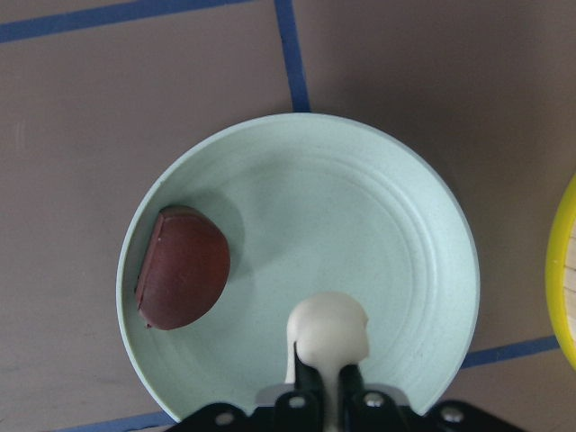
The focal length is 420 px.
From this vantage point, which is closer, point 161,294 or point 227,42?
point 161,294

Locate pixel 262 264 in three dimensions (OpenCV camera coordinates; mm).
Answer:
(-18, 29, 247)

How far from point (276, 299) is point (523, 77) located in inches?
7.72

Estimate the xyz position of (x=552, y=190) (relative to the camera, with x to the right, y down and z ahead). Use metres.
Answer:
(0.159, -0.015, 0.254)

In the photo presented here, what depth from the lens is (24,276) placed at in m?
0.244

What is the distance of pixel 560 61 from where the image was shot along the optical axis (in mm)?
244

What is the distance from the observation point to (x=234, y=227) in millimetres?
242

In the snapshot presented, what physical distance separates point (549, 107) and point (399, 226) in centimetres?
11.5

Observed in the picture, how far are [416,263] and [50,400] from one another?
0.782 feet

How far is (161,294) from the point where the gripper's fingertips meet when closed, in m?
0.090

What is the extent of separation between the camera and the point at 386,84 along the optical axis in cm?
24.1

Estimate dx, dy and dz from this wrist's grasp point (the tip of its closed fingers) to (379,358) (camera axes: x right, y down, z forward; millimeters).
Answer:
(42, 31, 98)

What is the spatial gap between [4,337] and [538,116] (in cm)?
34.6

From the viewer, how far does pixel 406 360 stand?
0.254 m

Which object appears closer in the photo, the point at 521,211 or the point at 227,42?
the point at 227,42

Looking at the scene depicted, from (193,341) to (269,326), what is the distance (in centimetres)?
4.6

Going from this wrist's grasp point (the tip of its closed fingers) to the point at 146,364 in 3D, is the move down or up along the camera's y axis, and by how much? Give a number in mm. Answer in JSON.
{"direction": "down", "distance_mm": 24}

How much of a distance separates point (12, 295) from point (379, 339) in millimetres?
222

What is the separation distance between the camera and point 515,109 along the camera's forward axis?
24.7 centimetres

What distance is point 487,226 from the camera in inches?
10.04

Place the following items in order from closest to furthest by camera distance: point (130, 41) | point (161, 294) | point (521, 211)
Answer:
point (161, 294) < point (130, 41) < point (521, 211)

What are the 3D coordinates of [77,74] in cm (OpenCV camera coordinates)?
(-11.9, -7.9, 23.1)

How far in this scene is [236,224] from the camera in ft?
0.795

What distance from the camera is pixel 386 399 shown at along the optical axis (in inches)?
4.46

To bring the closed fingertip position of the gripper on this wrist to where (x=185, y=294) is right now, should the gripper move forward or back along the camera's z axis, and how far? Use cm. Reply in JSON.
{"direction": "forward", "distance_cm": 4.7}

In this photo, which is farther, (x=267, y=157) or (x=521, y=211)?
(x=521, y=211)

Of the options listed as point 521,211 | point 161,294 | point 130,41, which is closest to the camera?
point 161,294
